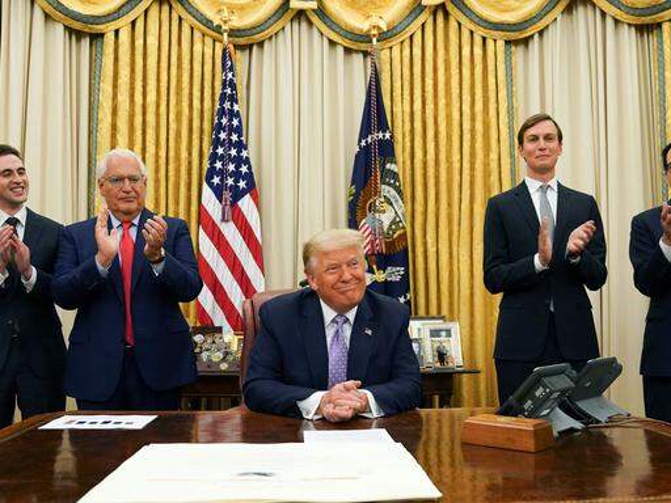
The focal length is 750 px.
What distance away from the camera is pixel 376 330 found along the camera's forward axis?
244 centimetres

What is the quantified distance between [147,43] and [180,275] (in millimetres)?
2764

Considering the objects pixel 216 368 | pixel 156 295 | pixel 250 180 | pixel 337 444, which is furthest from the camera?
pixel 250 180

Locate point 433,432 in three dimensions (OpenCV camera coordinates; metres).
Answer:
(0.24, 0.44, 1.81)

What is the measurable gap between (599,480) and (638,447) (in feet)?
1.14

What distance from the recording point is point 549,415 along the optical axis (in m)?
1.75

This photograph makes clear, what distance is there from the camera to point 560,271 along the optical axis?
3311mm

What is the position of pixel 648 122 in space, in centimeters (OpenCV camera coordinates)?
(218, -90, 517)

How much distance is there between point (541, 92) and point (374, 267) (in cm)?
178

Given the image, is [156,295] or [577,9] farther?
[577,9]

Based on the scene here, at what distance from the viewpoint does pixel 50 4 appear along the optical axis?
504cm

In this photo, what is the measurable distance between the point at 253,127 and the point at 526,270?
2.68 m

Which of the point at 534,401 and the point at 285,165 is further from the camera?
the point at 285,165

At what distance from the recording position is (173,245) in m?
3.20

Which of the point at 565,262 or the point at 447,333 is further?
the point at 447,333

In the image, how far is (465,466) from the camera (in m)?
1.43

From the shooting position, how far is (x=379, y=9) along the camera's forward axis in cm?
524

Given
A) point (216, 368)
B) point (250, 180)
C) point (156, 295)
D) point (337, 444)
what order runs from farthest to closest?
point (250, 180) > point (216, 368) > point (156, 295) > point (337, 444)

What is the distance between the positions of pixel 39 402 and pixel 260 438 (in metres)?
1.96

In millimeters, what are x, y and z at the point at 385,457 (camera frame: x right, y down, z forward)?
(97, 396, 1432)

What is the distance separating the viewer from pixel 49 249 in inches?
138

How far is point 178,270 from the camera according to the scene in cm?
297

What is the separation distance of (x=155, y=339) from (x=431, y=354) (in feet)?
6.24
